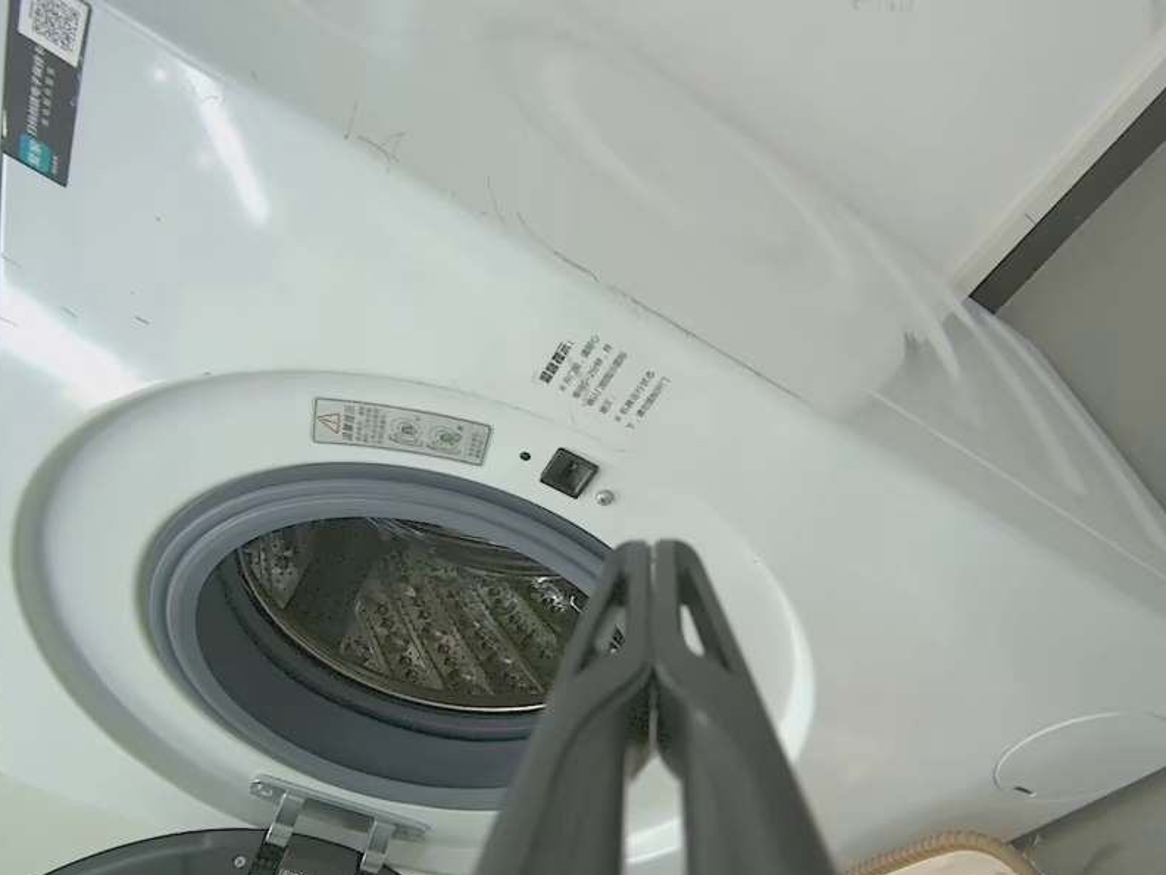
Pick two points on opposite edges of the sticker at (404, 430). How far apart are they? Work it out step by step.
Physical size ≈ 8.0 cm
Edge pixels: (315, 419), (487, 442)
Size in the image = √((487 − 315)² + (442 − 419)²) = 174 px
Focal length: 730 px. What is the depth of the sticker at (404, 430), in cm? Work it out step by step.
Depth = focal length × physical size ÷ size in the image = 730 × 8.0 ÷ 174 = 33.6 cm
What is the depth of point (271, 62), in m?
0.25
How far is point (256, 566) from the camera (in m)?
0.56
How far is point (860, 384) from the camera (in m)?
0.36
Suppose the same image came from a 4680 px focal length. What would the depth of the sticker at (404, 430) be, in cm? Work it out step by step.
Depth = focal length × physical size ÷ size in the image = 4680 × 8.0 ÷ 174 = 215.2 cm
